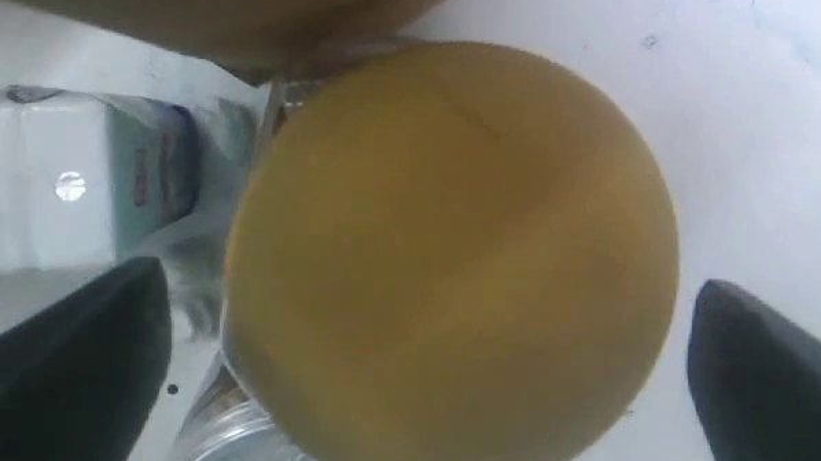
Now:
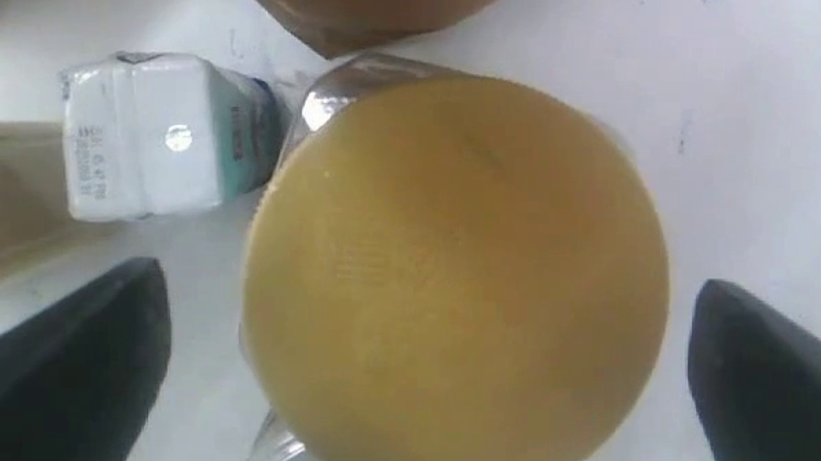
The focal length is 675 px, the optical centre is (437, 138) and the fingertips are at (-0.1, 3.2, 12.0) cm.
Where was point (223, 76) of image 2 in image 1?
[128, 114]
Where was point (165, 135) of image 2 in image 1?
[55, 183]
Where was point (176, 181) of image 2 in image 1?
[64, 234]
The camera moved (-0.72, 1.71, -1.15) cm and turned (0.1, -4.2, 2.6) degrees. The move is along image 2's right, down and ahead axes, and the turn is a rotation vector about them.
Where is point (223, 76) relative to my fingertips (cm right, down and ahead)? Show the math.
Match in image 1: (128, 114)
Lens distortion: small
With the camera's turn undone = (128, 114) rotated by (-0.1, 4.2, -2.6) degrees = (185, 128)
Shift in y = 128 - 76 = 52 px
Pixels from centre = 128 - 138 = -10 px
Depth = (focal length * move down - pixels from centre * move ahead) / shift = (675 * 1.71 - (-10) * (-1.15)) / 52 = (1154.25 - 11.5) / 52 = 1142.75 / 52 = 22.0 cm
Right of the camera = (x - centre x) * depth / focal length = (223 - 437) * 22.0 / 675 = -7.0 cm
Down from the camera = (y - centre y) * depth / focal length = (76 - 138) * 22.0 / 675 = -2.0 cm
Offset = (right, down, depth) - fingertips = (-7.0, -2.0, 22.0) - (-0.1, 3.2, 12.0) = (-6.9, -5.2, 10.0) cm
Would closing now pinch that exact spot? no
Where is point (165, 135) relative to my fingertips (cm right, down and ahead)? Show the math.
Match in image 1: (55, 183)
Lens distortion: small
With the camera's turn undone = (55, 183) rotated by (-0.1, 4.2, -2.6) degrees = (120, 198)
Shift in y = 198 - 135 = 63 px
Pixels from centre = 198 - 138 = 60 px
Depth = (focal length * move down - pixels from centre * move ahead) / shift = (675 * 1.71 - 60 * (-1.15)) / 63 = (1154.25 - (-69)) / 63 = 1223.25 / 63 = 19.4 cm
Right of the camera = (x - centre x) * depth / focal length = (165 - 437) * 19.4 / 675 = -7.8 cm
Down from the camera = (y - centre y) * depth / focal length = (135 - 138) * 19.4 / 675 = -0.1 cm
Offset = (right, down, depth) - fingertips = (-7.8, -0.1, 19.4) - (-0.1, 3.2, 12.0) = (-7.7, -3.3, 7.4) cm
Would closing now pinch that exact spot? no
